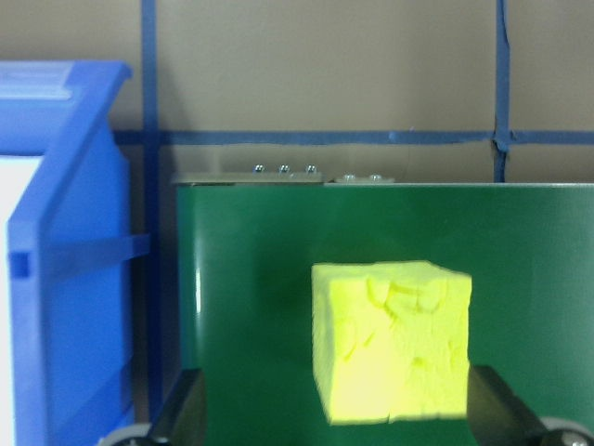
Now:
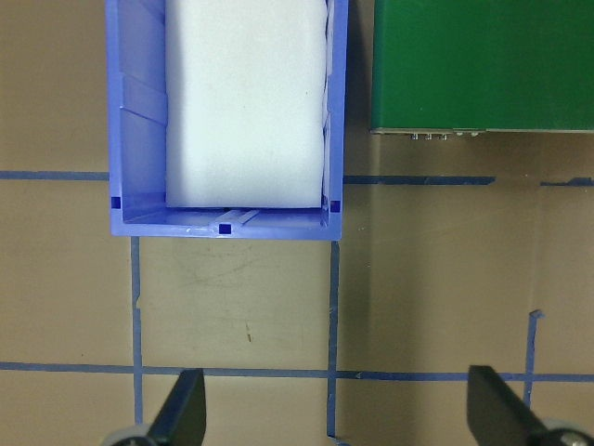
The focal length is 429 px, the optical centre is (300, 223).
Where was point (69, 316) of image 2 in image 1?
out of view
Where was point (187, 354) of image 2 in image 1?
out of view
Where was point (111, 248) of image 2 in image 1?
out of view
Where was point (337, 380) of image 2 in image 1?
out of view
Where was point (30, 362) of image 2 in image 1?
out of view
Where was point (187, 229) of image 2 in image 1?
out of view
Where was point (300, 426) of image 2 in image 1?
out of view
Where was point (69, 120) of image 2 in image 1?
out of view
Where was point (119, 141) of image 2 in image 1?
out of view
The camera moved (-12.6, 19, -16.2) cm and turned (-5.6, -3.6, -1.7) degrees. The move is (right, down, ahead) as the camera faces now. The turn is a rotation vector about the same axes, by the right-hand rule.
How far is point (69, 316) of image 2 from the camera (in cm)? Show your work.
In image 1: out of view, so can't triangulate
Estimated depth ≈ 53.3 cm
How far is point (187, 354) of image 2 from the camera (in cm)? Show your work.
In image 1: out of view, so can't triangulate
Estimated depth ≈ 53.3 cm
